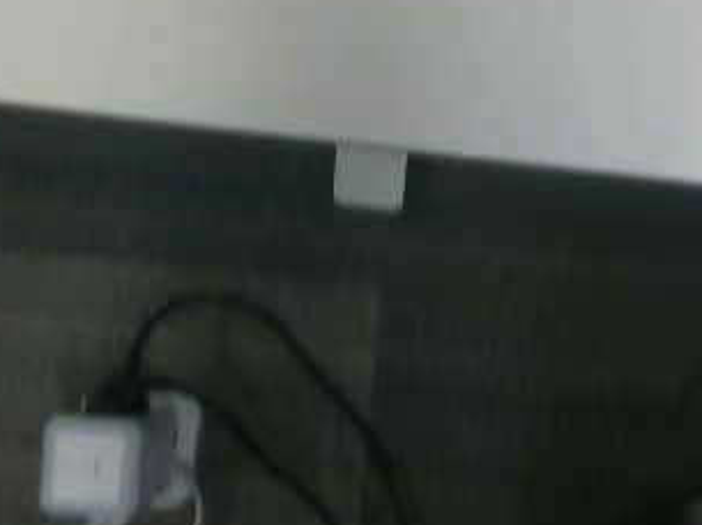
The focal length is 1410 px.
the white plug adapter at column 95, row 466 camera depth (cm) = 73
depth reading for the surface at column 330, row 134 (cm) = 44
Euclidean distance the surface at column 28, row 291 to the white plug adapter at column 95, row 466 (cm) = 17
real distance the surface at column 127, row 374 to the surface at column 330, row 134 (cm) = 38
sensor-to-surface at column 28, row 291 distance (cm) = 86
